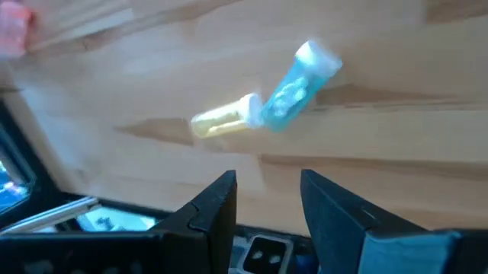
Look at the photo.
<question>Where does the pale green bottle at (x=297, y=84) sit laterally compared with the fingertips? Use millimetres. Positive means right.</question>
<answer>+22</answer>
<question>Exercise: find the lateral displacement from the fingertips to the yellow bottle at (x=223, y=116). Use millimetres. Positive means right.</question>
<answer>-33</answer>
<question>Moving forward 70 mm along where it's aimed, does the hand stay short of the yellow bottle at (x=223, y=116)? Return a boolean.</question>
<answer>true</answer>
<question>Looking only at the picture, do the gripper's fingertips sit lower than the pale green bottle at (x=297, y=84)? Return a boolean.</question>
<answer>true</answer>
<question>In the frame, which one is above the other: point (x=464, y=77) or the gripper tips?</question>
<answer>point (x=464, y=77)</answer>
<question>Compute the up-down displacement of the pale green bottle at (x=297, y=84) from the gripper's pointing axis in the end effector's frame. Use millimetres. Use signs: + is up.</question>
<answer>+31</answer>
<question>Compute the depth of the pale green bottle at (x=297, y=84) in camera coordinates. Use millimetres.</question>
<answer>168</answer>
